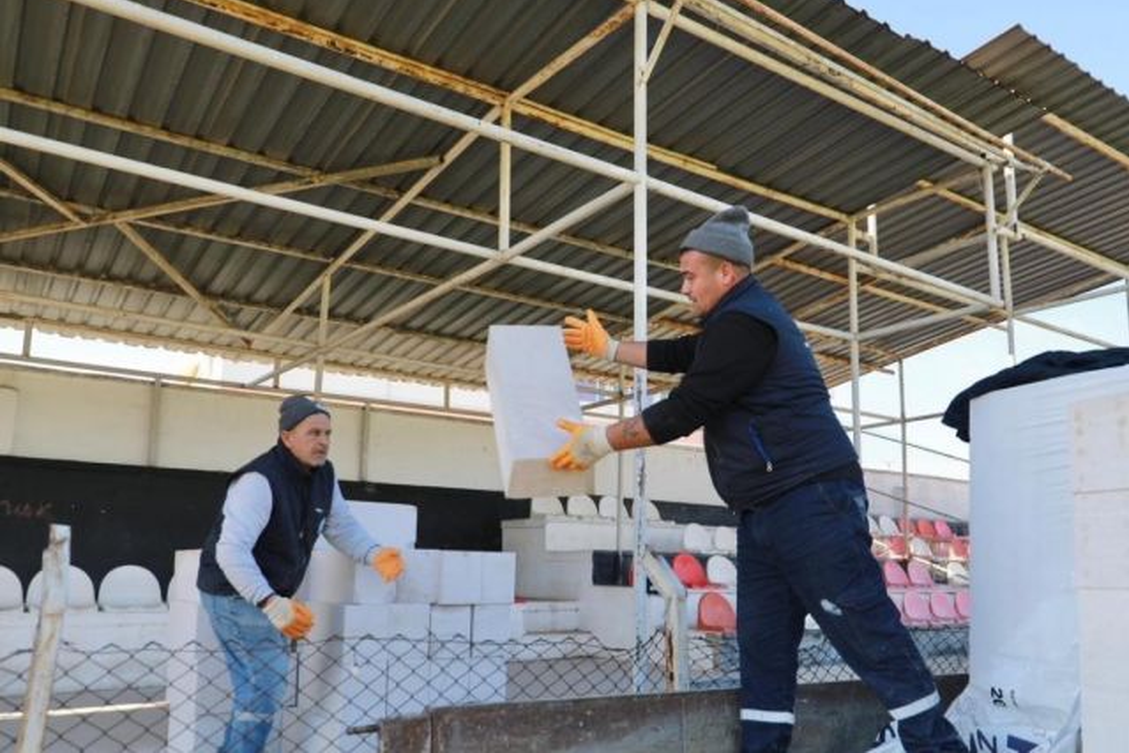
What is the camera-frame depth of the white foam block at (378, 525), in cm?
542.2
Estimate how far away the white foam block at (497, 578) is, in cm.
517.2
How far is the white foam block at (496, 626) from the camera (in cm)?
510.9
